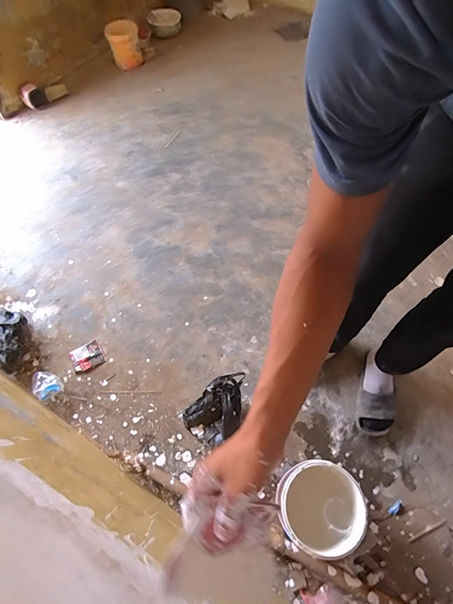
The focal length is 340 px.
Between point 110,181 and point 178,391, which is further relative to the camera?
point 110,181

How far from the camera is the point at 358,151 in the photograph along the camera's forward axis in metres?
0.290

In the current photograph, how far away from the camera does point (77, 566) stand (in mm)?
344

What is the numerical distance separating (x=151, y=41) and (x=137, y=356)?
5.840 feet

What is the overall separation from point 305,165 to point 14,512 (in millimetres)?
1528

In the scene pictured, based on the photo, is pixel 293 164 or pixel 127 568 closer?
pixel 127 568

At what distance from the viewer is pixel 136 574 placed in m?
0.422

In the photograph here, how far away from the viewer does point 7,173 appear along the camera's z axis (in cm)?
153.7

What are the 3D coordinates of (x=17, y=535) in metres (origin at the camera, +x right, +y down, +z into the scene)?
(-0.198, 0.220, 0.323)

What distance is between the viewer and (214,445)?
955mm

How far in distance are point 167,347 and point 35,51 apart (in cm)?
163.2

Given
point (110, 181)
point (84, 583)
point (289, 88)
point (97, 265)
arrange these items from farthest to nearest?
point (289, 88)
point (110, 181)
point (97, 265)
point (84, 583)

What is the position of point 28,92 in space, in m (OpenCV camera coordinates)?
(-0.924, -0.980, 1.598)

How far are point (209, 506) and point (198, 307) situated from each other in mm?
813

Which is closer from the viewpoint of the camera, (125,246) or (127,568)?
(127,568)

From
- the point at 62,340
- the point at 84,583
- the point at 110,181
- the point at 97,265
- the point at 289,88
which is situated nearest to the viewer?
the point at 84,583

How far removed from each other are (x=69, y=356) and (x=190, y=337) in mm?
388

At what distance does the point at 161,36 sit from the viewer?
1.908 meters

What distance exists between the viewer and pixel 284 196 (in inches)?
56.03

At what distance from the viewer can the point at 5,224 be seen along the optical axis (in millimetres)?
1323

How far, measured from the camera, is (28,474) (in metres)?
0.474

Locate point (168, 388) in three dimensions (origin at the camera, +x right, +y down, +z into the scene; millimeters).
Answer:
(-178, 267, 1053)

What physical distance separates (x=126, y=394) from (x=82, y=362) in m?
0.182
